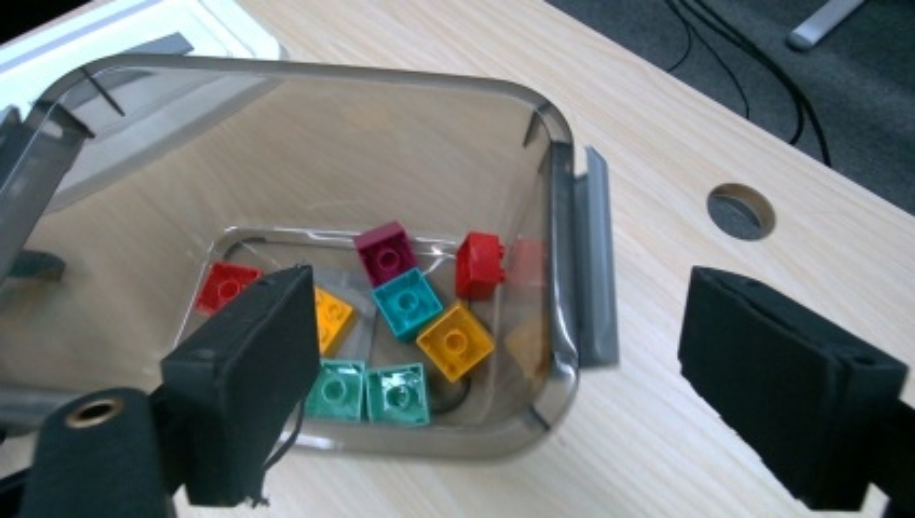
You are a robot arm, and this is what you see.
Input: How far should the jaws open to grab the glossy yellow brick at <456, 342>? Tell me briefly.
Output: Maybe 3.4 cm.
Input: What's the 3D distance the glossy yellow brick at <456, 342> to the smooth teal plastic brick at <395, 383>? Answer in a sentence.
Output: I'd say 4.1 cm.
